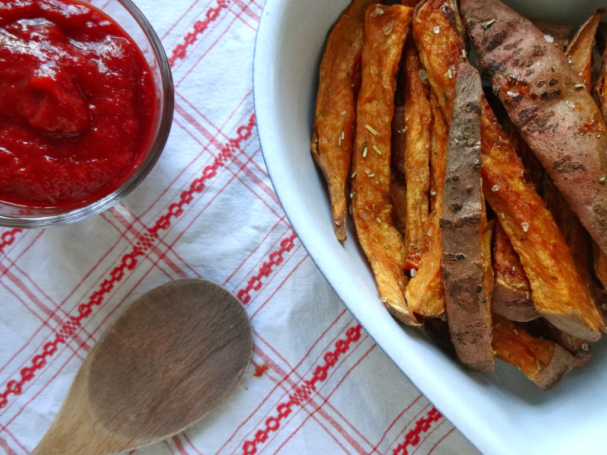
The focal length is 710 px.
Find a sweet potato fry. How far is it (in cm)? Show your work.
Position in the image: (379, 155)
Endpoints: (379, 5), (390, 313)
Size in pixels = √((390 - 379)² + (313 - 5)²) = 308 px
Real size ≈ 12.3 cm
Distance = focal length · real size / size in pixels = 710 · 12.3 / 308 = 28.4 cm
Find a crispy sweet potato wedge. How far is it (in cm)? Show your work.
Position in the image: (466, 230)
Endpoints: (464, 63), (469, 367)
Size in pixels = √((469 - 464)² + (367 - 63)²) = 304 px
Real size ≈ 11.2 cm
Distance = focal length · real size / size in pixels = 710 · 11.2 / 304 = 26.2 cm
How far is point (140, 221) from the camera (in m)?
0.337
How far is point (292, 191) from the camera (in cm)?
27.2
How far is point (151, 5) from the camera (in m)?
0.337
